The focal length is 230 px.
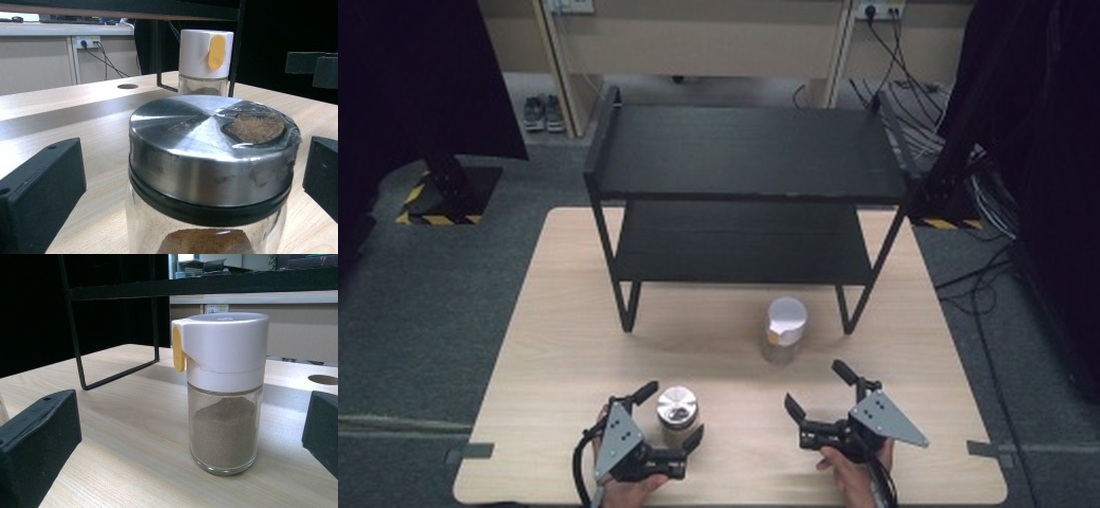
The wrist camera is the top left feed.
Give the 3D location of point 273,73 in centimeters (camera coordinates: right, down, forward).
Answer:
(51.6, -26.4, 112.0)

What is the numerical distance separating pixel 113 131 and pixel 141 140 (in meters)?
0.274

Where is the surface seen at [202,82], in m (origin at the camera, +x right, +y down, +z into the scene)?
(0.042, -0.057, 0.290)

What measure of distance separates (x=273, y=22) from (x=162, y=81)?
2.468 feet

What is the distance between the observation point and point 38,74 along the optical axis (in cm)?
154.1

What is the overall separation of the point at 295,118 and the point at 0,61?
63.83 inches

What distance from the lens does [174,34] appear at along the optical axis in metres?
1.509

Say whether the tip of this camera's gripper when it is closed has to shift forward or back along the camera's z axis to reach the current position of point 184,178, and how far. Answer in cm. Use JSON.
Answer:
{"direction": "back", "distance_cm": 3.6}

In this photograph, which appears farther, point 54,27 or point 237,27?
point 54,27

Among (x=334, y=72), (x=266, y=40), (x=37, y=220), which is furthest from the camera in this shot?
(x=266, y=40)

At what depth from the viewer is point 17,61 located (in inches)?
56.90

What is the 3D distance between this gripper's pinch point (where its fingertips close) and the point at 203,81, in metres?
0.190

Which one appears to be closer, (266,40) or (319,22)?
(319,22)

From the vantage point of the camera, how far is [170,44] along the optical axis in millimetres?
1581

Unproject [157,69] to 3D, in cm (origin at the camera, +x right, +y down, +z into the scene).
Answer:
(-2.8, -14.6, 58.2)

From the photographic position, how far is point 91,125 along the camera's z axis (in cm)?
36.9

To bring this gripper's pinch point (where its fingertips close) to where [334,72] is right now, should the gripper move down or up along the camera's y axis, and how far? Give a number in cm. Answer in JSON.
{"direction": "up", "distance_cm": 7.1}

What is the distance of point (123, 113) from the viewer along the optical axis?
41.8 cm

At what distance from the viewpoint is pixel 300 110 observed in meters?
0.455

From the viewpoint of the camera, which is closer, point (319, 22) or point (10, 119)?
point (10, 119)

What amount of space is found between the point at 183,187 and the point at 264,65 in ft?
3.974

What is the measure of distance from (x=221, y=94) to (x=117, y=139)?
15.6 centimetres

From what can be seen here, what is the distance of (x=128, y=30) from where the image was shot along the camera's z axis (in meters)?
1.828

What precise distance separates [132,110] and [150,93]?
0.120 meters

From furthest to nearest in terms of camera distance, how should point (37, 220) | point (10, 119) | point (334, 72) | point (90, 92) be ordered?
point (90, 92), point (10, 119), point (334, 72), point (37, 220)

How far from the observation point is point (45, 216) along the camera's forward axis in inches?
2.61

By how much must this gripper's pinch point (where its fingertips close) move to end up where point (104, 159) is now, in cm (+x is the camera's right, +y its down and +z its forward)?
(-9.1, 3.1, 16.5)
